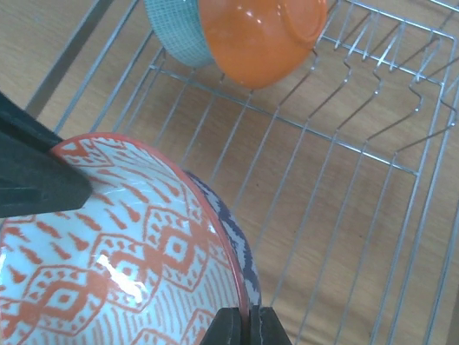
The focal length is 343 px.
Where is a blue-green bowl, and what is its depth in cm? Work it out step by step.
Position in the image: (177, 29)
Edges: (157, 37), (200, 25)
Size in pixels = sqrt((200 - 157)**2 + (37 - 25)**2) = 45 px
Actual size ~ 3.3 cm
Depth = focal length * actual size / size in pixels = 343 * 3.3 / 45 = 25.2 cm
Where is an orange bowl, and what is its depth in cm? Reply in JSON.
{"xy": [258, 35], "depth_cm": 25.0}
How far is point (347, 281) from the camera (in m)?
0.315
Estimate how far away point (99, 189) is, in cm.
14.7
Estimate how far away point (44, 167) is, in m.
0.115
